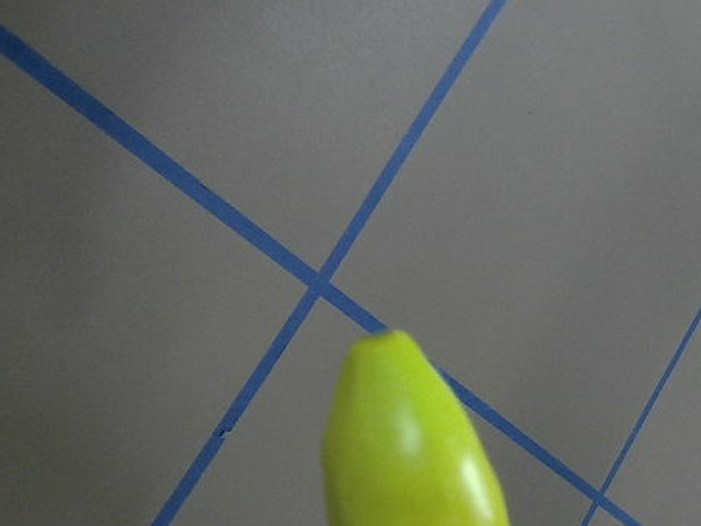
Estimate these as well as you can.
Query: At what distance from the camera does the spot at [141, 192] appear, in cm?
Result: 35.8
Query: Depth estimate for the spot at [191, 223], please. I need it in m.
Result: 0.377
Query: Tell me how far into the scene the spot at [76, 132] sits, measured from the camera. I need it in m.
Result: 0.335
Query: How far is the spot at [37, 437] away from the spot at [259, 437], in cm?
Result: 12.6
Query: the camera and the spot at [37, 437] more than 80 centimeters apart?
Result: No
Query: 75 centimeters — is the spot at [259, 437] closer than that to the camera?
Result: Yes
